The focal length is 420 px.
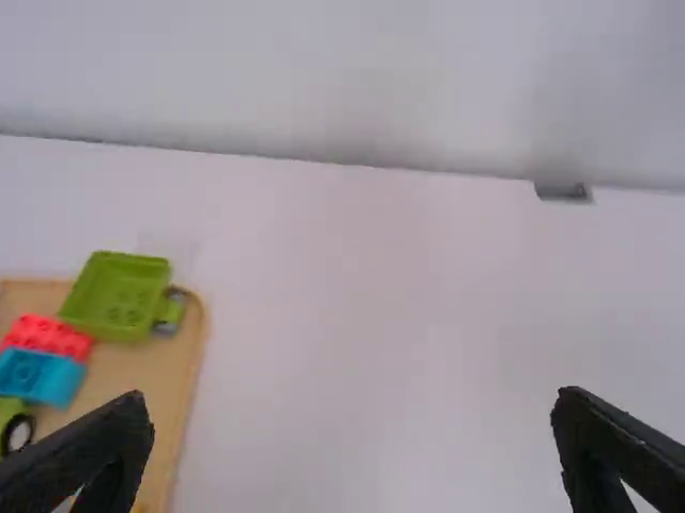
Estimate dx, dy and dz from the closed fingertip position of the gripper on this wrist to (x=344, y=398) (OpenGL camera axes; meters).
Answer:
(-0.006, -0.074, -0.234)

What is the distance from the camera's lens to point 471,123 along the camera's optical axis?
18.03 inches

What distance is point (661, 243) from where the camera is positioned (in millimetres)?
456

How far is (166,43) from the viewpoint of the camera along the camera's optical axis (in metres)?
0.408

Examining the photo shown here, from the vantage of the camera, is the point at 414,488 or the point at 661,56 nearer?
the point at 414,488

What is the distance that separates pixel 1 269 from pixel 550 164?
577 millimetres

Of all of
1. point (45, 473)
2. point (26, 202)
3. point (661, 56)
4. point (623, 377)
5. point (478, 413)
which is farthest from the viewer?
point (26, 202)

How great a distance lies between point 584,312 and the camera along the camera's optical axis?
0.394 meters

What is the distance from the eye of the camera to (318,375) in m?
0.338

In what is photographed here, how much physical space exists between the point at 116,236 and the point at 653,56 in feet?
1.767

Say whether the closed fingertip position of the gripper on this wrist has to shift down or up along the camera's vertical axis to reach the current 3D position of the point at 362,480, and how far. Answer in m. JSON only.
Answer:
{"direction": "down", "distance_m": 0.122}

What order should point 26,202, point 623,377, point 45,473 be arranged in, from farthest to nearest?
point 26,202, point 623,377, point 45,473

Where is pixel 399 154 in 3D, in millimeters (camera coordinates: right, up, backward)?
(57, 127, -497)

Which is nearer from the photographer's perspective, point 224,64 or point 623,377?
point 623,377

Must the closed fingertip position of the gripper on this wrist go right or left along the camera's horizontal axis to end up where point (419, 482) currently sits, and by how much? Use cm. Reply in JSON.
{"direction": "right", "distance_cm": 4.8}

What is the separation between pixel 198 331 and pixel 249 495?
5.29 inches

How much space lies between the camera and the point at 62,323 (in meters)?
0.328

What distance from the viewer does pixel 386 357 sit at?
1.154ft

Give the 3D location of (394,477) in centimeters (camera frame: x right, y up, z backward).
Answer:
(3.1, -15.5, -29.8)

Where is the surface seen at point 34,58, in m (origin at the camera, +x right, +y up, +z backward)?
(-0.328, 0.210, -0.429)

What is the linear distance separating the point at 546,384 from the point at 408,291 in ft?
0.461

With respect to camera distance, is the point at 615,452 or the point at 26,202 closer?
the point at 615,452

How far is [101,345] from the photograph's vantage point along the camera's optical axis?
33.7cm

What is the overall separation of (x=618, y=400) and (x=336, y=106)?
38.6cm

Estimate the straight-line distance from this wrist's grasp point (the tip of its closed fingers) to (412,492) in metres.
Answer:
0.240

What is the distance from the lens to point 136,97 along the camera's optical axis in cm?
45.9

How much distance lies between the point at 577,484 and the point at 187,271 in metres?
0.362
